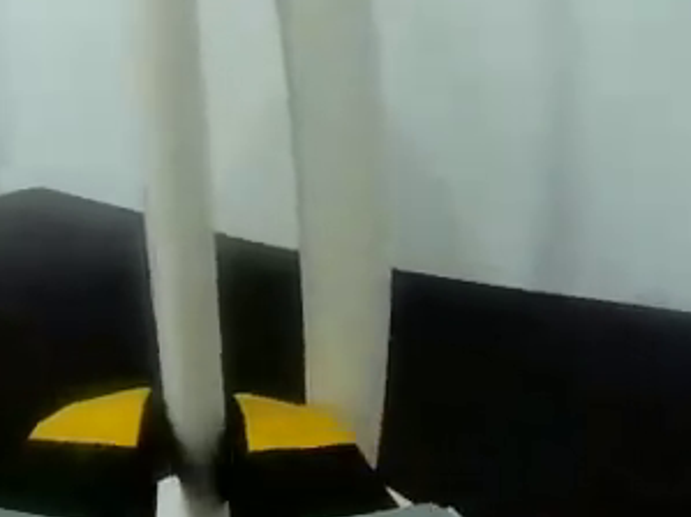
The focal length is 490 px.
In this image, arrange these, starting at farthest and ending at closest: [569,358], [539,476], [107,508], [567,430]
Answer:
1. [569,358]
2. [567,430]
3. [539,476]
4. [107,508]

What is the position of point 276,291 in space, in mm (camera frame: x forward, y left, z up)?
(380, 53, -26)

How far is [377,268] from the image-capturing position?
0.10 meters

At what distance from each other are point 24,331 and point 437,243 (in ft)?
1.08

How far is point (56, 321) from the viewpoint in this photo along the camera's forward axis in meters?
0.33

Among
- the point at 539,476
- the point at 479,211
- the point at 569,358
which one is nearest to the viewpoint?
the point at 539,476

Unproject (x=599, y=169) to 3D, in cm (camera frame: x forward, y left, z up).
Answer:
(29.8, -17.7, 4.9)

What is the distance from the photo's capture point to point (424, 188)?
376mm

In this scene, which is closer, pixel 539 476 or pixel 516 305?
pixel 539 476

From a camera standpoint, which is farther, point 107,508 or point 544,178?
point 544,178

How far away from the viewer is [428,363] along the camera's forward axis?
28.7 cm

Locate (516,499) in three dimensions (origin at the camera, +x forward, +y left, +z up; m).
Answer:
(0.187, -0.081, -0.105)

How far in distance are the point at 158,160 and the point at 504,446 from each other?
0.697ft

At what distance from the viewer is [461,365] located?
28.1 centimetres

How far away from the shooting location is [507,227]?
0.35 metres

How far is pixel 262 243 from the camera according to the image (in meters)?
0.47

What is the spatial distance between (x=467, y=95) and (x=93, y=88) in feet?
1.65

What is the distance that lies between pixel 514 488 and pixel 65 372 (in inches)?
10.46

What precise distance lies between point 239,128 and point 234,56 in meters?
0.07

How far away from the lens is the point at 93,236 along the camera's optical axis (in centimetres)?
50.9

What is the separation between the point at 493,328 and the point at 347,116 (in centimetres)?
26.1

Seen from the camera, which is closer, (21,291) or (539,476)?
(539,476)

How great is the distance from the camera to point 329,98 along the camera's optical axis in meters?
0.08
